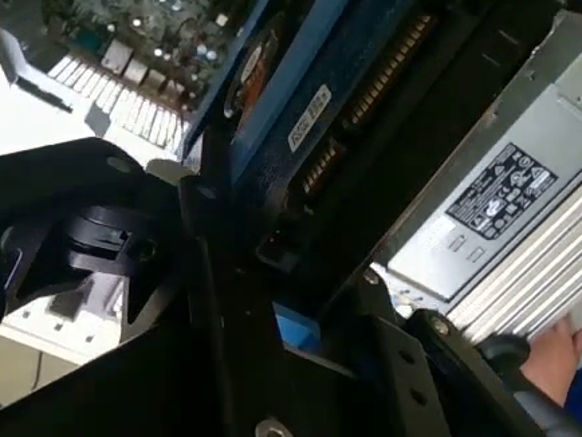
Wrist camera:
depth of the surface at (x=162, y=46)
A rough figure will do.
Close to 44 cm.
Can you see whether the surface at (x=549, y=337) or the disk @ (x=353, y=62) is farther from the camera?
The surface at (x=549, y=337) is further.
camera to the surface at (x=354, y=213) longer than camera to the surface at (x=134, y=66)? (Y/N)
N
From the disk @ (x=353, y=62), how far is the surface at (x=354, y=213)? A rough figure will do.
It's about 3 cm.
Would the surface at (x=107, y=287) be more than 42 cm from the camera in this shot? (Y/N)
Y
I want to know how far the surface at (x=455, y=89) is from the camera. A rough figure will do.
Approximately 10 cm.
